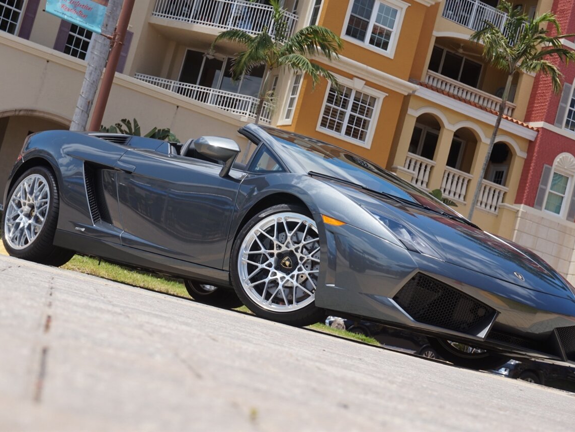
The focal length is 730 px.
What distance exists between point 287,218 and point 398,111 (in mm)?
19414

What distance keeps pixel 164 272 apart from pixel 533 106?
77.8 feet

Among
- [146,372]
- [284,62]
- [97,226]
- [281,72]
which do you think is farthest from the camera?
[281,72]

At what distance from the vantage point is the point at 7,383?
0.82m

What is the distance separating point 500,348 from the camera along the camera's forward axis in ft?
13.1

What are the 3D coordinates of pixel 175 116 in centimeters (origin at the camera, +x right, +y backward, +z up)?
(-286, -1849, 253)

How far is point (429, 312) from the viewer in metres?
3.84

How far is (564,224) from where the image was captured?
25.8 metres

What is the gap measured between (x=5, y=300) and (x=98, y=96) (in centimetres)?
986

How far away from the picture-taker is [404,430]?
3.96ft

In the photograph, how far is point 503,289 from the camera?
3.87 meters

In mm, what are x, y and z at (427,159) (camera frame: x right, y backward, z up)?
(4697, -24234, 1887)

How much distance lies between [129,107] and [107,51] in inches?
267

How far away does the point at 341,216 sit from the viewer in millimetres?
3874

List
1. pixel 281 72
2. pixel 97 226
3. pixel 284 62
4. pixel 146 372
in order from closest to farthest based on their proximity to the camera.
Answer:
pixel 146 372, pixel 97 226, pixel 284 62, pixel 281 72

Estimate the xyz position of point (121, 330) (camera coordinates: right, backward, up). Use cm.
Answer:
(-34, -147, -23)

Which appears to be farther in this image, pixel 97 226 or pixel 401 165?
pixel 401 165

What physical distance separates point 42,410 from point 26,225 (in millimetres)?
4741

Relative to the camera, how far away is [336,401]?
50.6 inches

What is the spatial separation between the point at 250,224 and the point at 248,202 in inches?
7.2

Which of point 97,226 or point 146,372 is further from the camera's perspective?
point 97,226

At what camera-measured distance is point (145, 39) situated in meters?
23.7

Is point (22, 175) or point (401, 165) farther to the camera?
point (401, 165)
